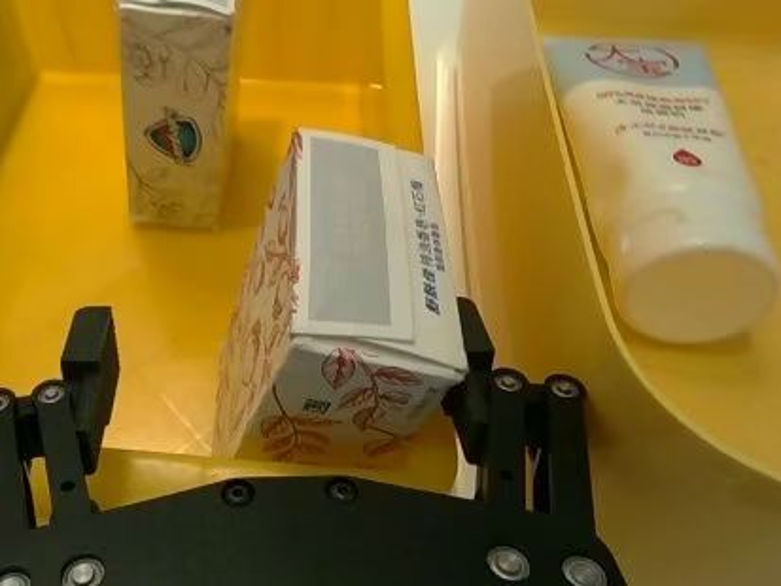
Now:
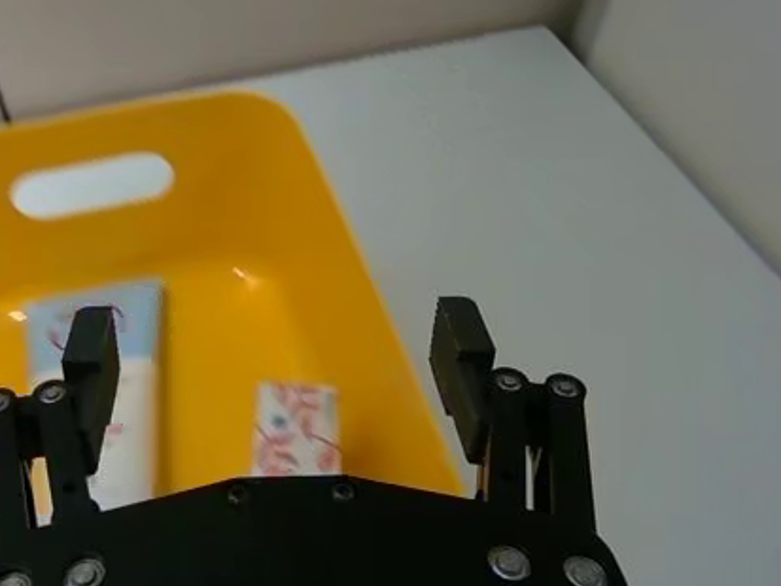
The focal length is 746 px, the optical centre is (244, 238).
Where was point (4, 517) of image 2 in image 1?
on the gripper
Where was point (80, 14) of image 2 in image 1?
out of view
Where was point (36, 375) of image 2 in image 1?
[571, 92]
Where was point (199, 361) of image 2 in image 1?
[751, 132]
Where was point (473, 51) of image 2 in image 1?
out of view
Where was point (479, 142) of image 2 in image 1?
out of view
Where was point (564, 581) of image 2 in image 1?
on the gripper
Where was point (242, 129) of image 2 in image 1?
out of view
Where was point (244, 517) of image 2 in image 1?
on the gripper
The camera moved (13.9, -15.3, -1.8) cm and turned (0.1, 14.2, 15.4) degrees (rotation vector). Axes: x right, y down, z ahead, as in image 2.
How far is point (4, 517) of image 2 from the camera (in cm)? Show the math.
Match in image 1: it moves with the camera, so can't triangulate
Estimated depth ~ 13.0 cm
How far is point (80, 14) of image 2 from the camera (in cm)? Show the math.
Match in image 1: out of view, so can't triangulate
Estimated depth ~ 43.2 cm
